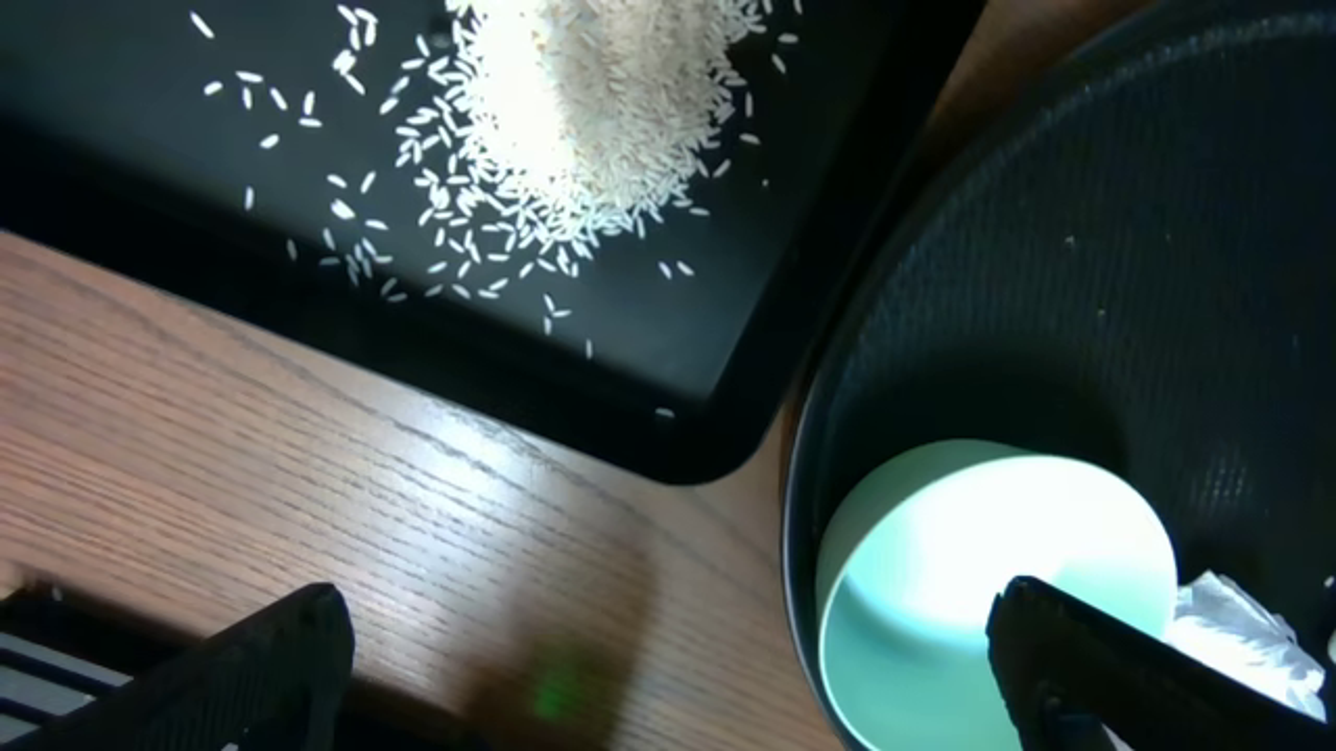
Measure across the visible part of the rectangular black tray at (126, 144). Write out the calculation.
Actual size ≈ 22.3 cm
Edge pixels: (46, 241), (854, 241)
Apparent size = 854 − 46 = 808 px
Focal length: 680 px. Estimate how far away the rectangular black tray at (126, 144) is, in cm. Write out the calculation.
Distance from the camera = focal length × actual size / apparent size = 680 × 22.3 / 808 = 18.8 cm
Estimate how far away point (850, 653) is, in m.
0.254
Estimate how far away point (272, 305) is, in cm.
20.4
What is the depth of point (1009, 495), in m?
0.254
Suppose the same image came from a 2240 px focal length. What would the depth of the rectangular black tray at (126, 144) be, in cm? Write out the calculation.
Distance from the camera = focal length × actual size / apparent size = 2240 × 22.3 / 808 = 61.8 cm
